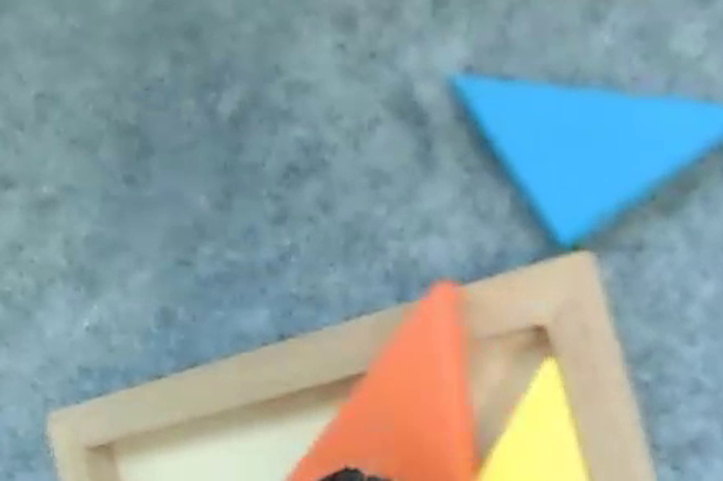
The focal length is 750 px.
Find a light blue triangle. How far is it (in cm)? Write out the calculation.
Pixel: (585, 151)
Edge pixels: (586, 234), (602, 90)
Size in pixels = sqrt((602 - 586)**2 + (234 - 90)**2) = 145 px
Real size ~ 2.6 cm
Depth = focal length * real size / size in pixels = 750 * 2.6 / 145 = 13.4 cm
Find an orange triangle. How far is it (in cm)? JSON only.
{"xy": [403, 427], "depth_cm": 15.0}
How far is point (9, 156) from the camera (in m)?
0.21
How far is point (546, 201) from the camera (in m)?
0.14
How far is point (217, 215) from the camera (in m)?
0.18
